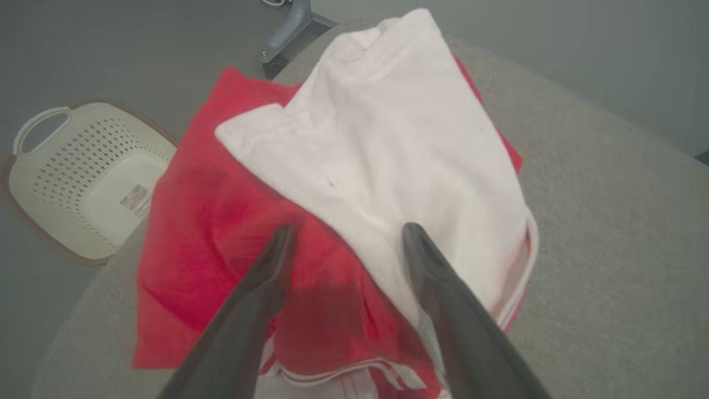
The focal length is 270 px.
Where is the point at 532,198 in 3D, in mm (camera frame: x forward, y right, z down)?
(201, 134, -11)

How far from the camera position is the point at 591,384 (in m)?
0.159

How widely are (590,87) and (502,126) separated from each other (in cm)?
48.1

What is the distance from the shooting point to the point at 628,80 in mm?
472

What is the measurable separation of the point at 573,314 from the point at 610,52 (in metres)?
0.545

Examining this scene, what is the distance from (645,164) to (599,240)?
11.6 cm

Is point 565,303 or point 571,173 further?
point 571,173

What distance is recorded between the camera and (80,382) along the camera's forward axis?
0.149 metres

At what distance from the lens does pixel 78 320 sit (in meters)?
0.161

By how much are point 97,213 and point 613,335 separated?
2.554 ft

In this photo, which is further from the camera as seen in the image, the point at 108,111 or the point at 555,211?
the point at 108,111

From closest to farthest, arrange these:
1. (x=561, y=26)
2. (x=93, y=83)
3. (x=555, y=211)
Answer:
(x=555, y=211), (x=561, y=26), (x=93, y=83)

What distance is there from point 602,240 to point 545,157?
76 millimetres

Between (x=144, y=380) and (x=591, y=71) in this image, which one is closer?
(x=144, y=380)

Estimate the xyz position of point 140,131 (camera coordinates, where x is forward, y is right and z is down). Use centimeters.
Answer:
(49.3, -39.9, -15.1)

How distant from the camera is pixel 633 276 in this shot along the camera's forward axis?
18.7 cm

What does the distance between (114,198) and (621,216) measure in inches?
30.21

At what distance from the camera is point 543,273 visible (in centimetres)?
18.0

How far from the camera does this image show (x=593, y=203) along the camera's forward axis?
0.207 metres

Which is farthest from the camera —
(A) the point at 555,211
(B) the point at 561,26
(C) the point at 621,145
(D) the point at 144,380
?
(B) the point at 561,26

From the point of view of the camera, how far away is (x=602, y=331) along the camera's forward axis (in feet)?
0.558

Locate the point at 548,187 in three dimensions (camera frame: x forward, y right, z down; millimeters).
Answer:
(207, 151, -19)

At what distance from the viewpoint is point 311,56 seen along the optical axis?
0.237m
